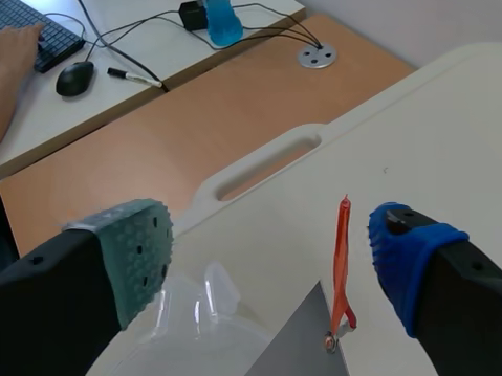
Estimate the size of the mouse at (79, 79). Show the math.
Real span ≈ 6.4 cm
Edges: (57, 79), (91, 79)
Apparent span = 91 − 57 = 34 px
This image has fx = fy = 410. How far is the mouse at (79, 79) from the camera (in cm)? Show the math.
Distance from the camera = focal length × real span / apparent span = 410 × 6.4 / 34 = 77.2 cm
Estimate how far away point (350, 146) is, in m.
0.35
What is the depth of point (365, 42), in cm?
79.4
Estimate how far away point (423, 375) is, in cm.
24.1
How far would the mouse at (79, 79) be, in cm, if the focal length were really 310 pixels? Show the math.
Distance from the camera = focal length × real span / apparent span = 310 × 6.4 / 34 = 58.4 cm
